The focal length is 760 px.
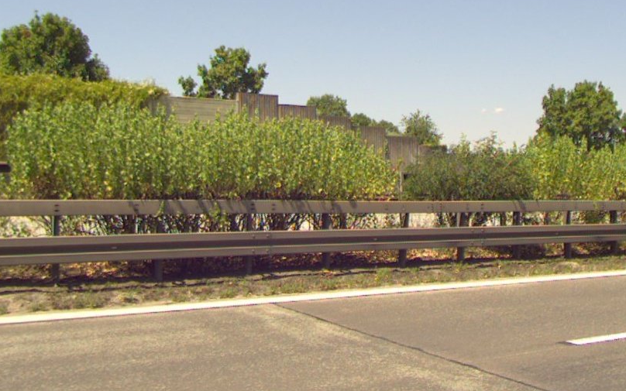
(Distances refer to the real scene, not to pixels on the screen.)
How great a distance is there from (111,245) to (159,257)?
2.03 ft

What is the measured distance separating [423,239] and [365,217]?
1.33 metres

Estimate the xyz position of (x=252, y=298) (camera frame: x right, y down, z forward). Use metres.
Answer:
(-0.76, 1.24, 9.56)

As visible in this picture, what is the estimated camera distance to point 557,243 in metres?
14.9

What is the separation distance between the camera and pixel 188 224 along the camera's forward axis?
34.6 ft

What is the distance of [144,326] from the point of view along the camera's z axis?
7.74m

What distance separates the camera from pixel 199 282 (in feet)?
33.0

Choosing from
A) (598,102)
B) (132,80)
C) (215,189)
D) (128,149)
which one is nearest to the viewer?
(128,149)

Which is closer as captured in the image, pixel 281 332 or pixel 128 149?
pixel 281 332

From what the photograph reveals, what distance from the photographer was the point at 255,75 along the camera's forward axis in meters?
40.1

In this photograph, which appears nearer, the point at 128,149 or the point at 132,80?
the point at 128,149

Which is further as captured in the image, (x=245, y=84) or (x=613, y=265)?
(x=245, y=84)

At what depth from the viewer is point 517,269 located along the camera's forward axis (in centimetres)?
1259

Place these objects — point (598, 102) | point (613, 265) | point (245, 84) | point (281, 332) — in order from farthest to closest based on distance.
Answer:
point (598, 102), point (245, 84), point (613, 265), point (281, 332)

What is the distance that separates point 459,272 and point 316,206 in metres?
2.58

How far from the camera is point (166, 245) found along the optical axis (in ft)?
32.0

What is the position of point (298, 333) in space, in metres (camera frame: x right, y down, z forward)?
(-0.15, 1.33, 7.67)

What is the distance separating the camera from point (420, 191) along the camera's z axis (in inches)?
539

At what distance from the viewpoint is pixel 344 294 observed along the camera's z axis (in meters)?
9.85

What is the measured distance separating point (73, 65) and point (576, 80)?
33.4 meters

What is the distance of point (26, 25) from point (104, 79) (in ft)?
12.5

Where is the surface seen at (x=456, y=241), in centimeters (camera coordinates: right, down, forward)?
(231, 71, 1235)

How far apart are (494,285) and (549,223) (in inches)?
115
